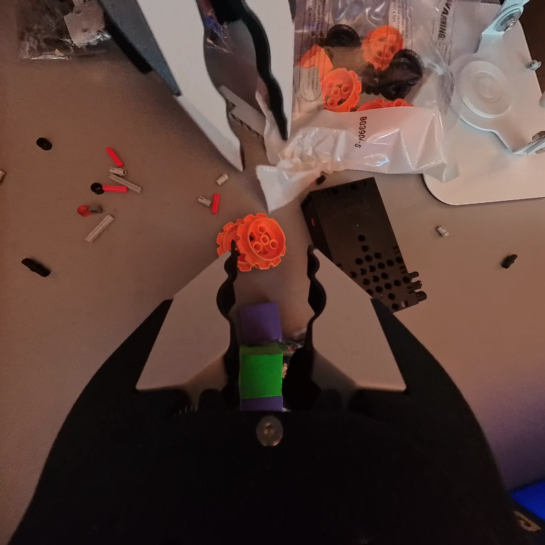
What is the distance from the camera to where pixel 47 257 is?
0.159 meters

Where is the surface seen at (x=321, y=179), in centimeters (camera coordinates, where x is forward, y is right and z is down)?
(19.7, 4.2, -8.0)

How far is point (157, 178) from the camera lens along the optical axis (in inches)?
7.02

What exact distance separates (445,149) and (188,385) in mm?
245

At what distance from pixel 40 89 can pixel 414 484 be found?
0.976 feet

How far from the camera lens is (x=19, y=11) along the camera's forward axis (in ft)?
0.565

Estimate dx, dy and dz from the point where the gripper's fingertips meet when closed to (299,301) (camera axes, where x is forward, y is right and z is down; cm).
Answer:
(3.2, 2.1, 3.8)

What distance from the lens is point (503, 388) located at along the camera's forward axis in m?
0.200

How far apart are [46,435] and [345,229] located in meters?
0.242

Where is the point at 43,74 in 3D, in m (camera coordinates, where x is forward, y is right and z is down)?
(0.174, -0.174, -0.151)

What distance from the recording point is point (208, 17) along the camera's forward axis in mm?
187

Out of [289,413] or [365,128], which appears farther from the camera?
[365,128]

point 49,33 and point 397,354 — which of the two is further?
point 49,33

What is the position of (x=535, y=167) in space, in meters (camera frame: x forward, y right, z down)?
(0.235, 0.271, -0.109)

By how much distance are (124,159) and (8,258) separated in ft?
0.339

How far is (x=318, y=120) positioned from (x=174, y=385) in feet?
0.670

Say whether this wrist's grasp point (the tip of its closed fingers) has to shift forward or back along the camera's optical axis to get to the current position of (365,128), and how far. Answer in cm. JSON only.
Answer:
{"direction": "forward", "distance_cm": 2.5}

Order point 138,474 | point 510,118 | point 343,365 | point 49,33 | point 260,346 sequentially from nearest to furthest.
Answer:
point 138,474 → point 343,365 → point 260,346 → point 49,33 → point 510,118

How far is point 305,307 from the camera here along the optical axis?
0.184m

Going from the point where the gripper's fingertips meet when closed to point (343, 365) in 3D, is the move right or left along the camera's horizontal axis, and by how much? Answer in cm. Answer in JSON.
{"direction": "right", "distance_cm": 2.0}

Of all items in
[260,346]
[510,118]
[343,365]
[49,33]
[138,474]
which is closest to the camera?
[138,474]

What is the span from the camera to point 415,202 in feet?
0.696

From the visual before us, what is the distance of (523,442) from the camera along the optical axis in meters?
0.196

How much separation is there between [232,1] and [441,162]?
0.597ft

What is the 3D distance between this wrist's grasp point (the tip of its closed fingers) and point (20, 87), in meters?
0.225

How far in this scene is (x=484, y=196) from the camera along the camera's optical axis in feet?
0.725

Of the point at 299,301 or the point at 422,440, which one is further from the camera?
the point at 299,301
